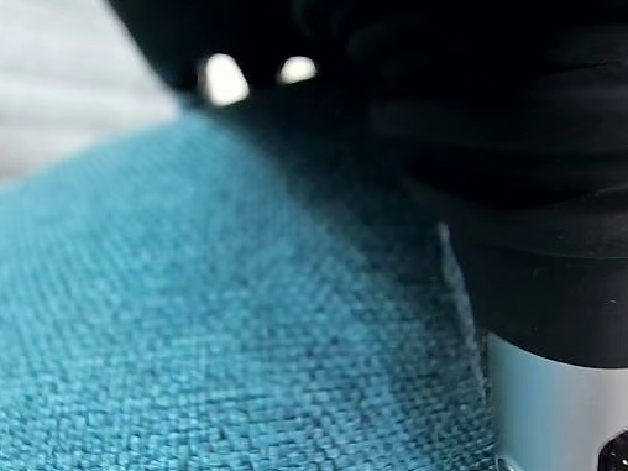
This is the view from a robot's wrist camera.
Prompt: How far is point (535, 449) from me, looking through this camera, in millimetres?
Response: It's roughly 89 millimetres from the lens.

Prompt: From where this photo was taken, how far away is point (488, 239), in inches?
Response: Roughly 3.1 inches.

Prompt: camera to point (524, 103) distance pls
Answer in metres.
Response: That's 0.064 metres.

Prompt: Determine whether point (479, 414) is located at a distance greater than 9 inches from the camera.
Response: No

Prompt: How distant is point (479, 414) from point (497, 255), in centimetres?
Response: Around 5.3 centimetres, point to point.

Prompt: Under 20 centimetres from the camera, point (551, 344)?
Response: Yes

